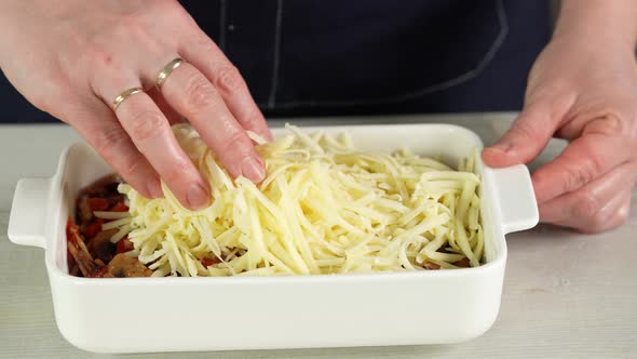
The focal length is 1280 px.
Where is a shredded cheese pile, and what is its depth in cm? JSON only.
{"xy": [312, 212], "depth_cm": 67.2}
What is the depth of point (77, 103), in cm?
68.4
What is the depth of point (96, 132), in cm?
68.0
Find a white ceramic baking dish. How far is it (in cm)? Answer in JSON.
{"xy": [276, 297], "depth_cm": 61.5}
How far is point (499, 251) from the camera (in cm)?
63.5
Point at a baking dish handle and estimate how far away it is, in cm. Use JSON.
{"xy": [29, 212], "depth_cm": 66.6}
